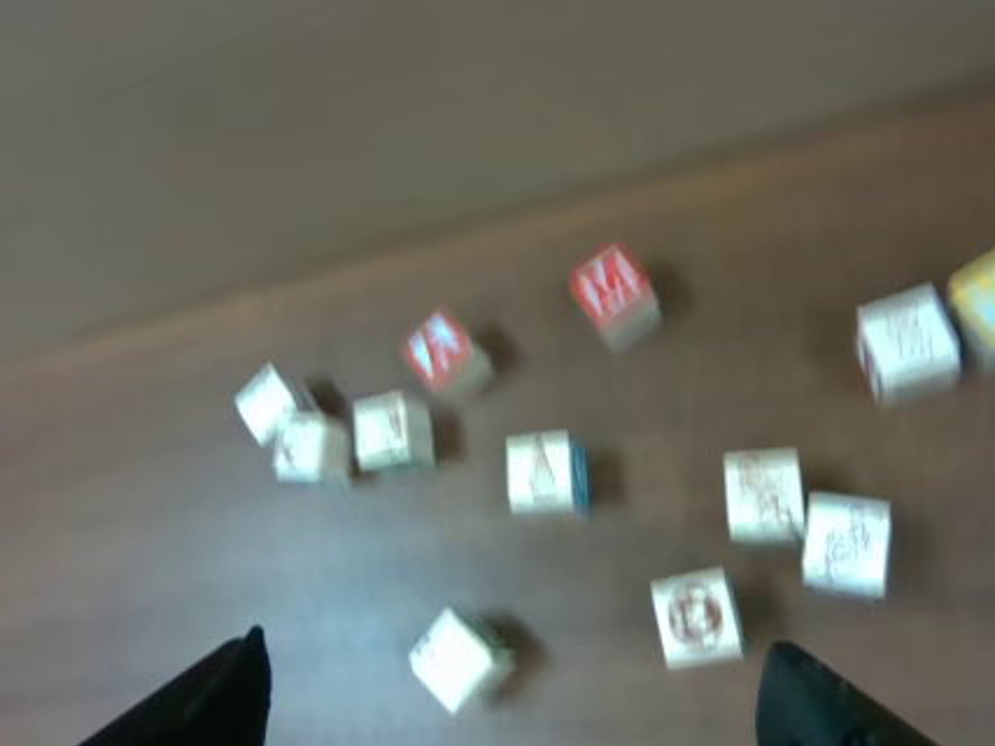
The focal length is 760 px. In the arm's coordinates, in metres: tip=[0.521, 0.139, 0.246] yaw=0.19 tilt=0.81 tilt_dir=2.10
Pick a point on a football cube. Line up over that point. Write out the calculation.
Football cube: pixel (697, 621)
Where the gripper would land: (710, 661)
Offset right in the picture ≈ -0.001 m
Offset up in the picture ≈ 0.015 m
Picture right, in the arm's axes = (cos(yaw), sin(yaw)) = (cos(0.19), sin(0.19)) = (0.982, 0.189)
Picture up, in the arm's axes = (-sin(yaw), cos(yaw)) = (-0.189, 0.982)
Move = offset right × picture right + offset up × picture up = -0.001 × (0.982, 0.189) + 0.015 × (-0.189, 0.982) = (-0.004, 0.015) m
Goal = tip + move = (0.521, 0.139) + (-0.004, 0.015) = (0.517, 0.154) m
Length of the move = √((-0.004)² + 0.015²) = 0.016 m
Lined up to begin with (within 0.02 m)? 0.016 < 0.02, so yes
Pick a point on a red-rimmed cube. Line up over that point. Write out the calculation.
Red-rimmed cube: pixel (609, 287)
Where the gripper would land: (710, 661)
Offset right in the picture ≈ -0.032 m
Offset up in the picture ≈ 0.167 m
Picture right, in the arm's axes = (cos(yaw), sin(yaw)) = (cos(0.19), sin(0.19)) = (0.982, 0.189)
Picture up, in the arm's axes = (-sin(yaw), cos(yaw)) = (-0.189, 0.982)
Move = offset right × picture right + offset up × picture up = -0.032 × (0.982, 0.189) + 0.167 × (-0.189, 0.982) = (-0.063, 0.158) m
Goal = tip + move = (0.521, 0.139) + (-0.063, 0.158) = (0.458, 0.297) m
Length of the move = √((-0.063)² + 0.158²) = 0.170 m
Lined up to begin with (within 0.02 m)? 0.170 ≥ 0.02, so no
